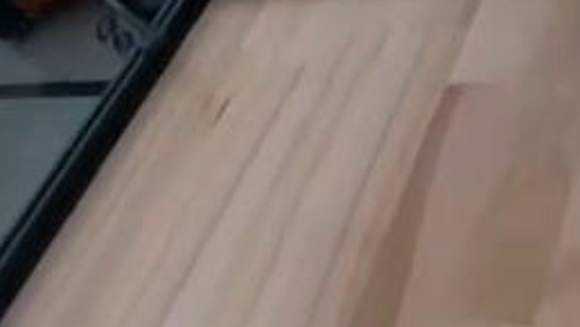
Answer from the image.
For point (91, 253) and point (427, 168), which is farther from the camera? Point (91, 253)
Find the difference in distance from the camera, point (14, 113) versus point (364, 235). ~2168 mm
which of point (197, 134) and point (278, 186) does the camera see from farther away Point (197, 134)
